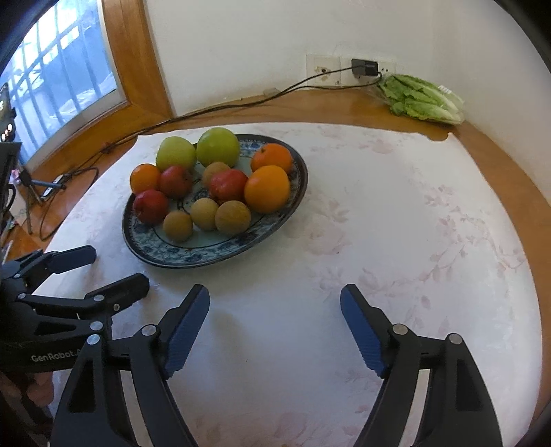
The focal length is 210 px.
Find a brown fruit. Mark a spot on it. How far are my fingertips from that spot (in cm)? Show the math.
Where the fingertips would meet: at (278, 289), depth: about 12.9 cm
Brown fruit: at (232, 218), depth: about 13.9 cm
Forward = object depth - fingertip depth = 13.9 - 12.9 = 1.0 cm
Right of the fingertips: about -3.0 cm
Down from the fingertips: about -4.5 cm
Total distance = sqrt(forward^2 + right^2 + down^2) = sqrt(1.0^2 + (-3.0)^2 + (-4.5)^2) = 5.5 cm
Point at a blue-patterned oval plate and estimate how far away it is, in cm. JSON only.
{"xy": [150, 244], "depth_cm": 15.0}
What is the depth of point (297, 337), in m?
0.109
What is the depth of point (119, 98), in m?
0.380
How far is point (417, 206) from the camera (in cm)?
15.8
